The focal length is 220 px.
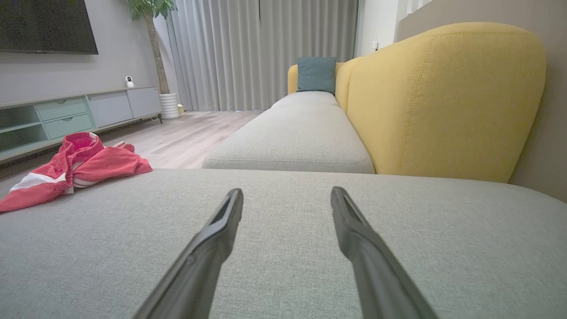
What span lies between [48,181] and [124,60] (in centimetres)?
323.6

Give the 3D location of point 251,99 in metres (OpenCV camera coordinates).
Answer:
(-0.556, -1.352, 3.777)

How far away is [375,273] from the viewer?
65mm

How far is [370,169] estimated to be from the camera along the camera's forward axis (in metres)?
0.656

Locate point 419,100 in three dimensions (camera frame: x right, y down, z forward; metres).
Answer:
(0.313, -0.177, 0.498)

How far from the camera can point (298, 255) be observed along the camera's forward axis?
24.8 centimetres

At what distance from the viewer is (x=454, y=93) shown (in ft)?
1.529

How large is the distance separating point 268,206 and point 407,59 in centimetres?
50.7

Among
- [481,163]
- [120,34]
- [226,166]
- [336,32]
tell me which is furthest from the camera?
[336,32]

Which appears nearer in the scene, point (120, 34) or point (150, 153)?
point (150, 153)

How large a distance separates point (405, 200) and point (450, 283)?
6.22 inches

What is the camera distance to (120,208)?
359mm

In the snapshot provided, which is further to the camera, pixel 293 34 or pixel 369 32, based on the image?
pixel 293 34

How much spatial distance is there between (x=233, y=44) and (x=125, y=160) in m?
3.658

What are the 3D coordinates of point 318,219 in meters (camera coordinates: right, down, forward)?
(0.048, 0.059, 0.304)

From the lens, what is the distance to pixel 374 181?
0.422 metres

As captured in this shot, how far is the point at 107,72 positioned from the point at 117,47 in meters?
0.382

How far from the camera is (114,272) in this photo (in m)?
0.241

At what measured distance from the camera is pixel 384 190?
0.385 m

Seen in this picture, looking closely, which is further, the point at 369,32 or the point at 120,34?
the point at 120,34

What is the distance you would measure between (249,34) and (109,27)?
1.836 m

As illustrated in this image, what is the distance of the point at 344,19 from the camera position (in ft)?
10.273

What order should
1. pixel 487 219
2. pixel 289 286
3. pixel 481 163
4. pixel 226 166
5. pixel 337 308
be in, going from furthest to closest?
pixel 226 166
pixel 481 163
pixel 487 219
pixel 289 286
pixel 337 308
